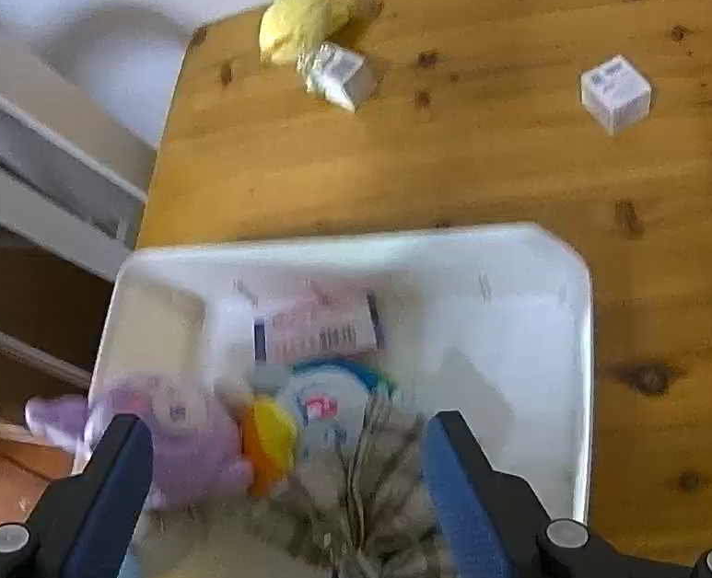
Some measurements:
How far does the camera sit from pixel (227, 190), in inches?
Roughly 20.7 in
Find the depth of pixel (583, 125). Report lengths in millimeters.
Roughly 408 mm
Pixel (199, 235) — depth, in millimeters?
Roughly 520 mm
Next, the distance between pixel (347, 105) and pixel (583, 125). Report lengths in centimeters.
Roughly 21.2 cm
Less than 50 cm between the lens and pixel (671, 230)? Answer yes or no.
Yes
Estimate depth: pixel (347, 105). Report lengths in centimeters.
Roughly 49.9 cm
